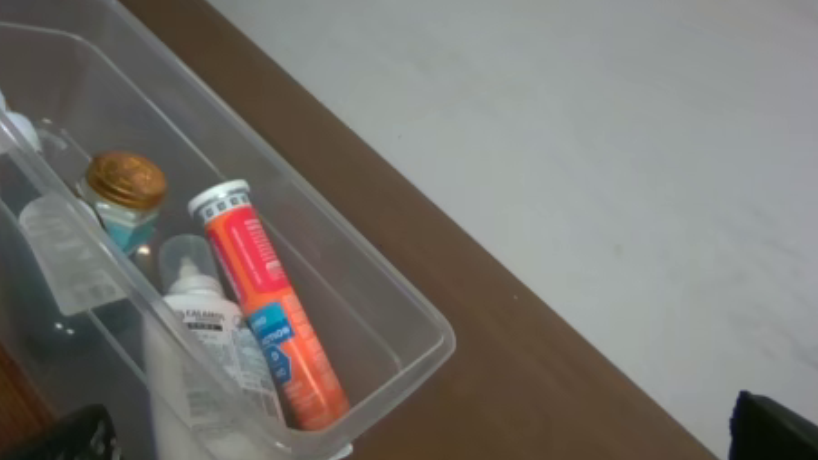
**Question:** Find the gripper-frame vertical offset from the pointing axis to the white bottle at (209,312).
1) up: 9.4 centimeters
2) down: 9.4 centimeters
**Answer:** 2

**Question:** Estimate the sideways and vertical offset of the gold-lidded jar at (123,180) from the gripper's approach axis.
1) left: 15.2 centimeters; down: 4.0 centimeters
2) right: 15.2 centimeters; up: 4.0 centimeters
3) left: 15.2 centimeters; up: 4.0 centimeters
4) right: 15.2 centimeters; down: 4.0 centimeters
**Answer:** 1

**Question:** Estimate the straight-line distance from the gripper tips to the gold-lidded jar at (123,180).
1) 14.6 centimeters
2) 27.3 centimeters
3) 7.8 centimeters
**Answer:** 2

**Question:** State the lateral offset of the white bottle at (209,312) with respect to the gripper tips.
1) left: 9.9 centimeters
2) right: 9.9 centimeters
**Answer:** 1

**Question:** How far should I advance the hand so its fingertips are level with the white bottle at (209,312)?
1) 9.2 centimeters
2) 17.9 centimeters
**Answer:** 2

